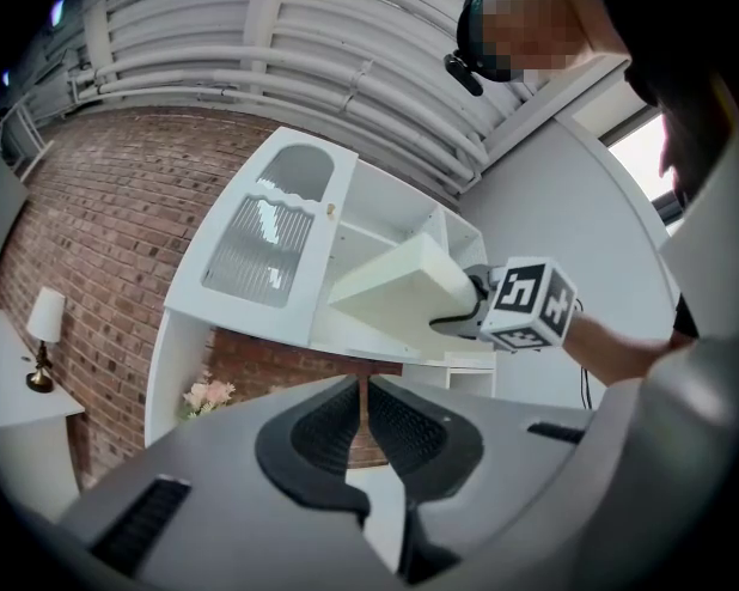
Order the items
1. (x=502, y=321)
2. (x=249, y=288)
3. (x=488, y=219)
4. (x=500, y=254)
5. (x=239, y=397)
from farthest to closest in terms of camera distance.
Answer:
(x=488, y=219) → (x=500, y=254) → (x=239, y=397) → (x=249, y=288) → (x=502, y=321)

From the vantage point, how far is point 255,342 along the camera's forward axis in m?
0.556

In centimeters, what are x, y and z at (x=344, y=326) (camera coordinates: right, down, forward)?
(-8.8, 11.0, 64.0)

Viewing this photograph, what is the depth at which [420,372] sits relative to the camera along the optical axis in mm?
595

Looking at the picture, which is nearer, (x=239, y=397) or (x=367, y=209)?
(x=239, y=397)

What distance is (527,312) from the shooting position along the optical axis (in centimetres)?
14.2

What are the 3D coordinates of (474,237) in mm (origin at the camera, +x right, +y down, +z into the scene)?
(550, -301, 847)

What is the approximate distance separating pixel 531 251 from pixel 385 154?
1237mm

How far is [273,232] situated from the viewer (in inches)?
14.32

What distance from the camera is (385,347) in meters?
0.686

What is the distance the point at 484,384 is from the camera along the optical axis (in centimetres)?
60.8

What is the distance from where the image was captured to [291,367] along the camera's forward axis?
1.922ft

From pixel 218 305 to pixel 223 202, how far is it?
0.800ft

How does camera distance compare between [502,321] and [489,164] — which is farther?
[489,164]

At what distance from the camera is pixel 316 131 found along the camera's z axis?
971 mm

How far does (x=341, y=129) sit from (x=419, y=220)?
0.919 m

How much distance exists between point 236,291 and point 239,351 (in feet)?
1.149

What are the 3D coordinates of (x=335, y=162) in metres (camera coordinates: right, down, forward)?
(-0.107, -0.427, 0.490)

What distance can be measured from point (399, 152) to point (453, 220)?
732mm

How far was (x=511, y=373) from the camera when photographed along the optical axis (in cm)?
78.5

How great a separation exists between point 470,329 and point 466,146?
1304 mm

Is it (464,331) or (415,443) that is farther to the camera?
(464,331)

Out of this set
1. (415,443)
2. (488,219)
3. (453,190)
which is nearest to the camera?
(415,443)
